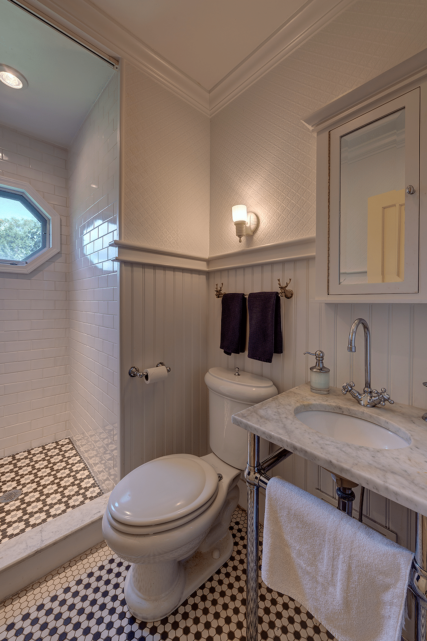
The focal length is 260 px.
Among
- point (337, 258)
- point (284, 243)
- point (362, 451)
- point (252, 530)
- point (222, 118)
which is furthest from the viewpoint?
point (222, 118)

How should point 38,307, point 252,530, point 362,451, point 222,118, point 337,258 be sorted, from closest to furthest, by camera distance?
point 362,451
point 252,530
point 337,258
point 222,118
point 38,307

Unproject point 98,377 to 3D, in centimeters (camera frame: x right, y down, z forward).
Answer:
(-72, 36, 162)

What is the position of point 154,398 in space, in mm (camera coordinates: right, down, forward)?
(-342, 457, 1505)

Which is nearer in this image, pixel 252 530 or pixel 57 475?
pixel 252 530

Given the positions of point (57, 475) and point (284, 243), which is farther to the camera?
point (57, 475)

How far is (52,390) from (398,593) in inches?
92.8

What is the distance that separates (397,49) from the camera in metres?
0.97

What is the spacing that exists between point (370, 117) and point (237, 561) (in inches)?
78.3

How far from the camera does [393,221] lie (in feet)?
3.01

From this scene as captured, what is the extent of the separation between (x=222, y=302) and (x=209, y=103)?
53.4 inches

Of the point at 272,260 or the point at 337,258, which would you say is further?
the point at 272,260

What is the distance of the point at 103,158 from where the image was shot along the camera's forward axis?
1.52 meters

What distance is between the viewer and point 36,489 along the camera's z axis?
1.62 m

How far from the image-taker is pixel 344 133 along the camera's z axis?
3.36ft

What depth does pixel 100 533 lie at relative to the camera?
1.32 meters

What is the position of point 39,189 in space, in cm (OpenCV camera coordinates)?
(-138, -103, 205)

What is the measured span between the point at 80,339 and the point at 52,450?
3.02 feet

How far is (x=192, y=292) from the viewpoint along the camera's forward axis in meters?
1.71

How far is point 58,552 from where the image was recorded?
1196mm

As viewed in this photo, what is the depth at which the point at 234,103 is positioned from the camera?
1.62m

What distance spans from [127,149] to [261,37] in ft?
2.96

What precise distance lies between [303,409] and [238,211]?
3.54ft
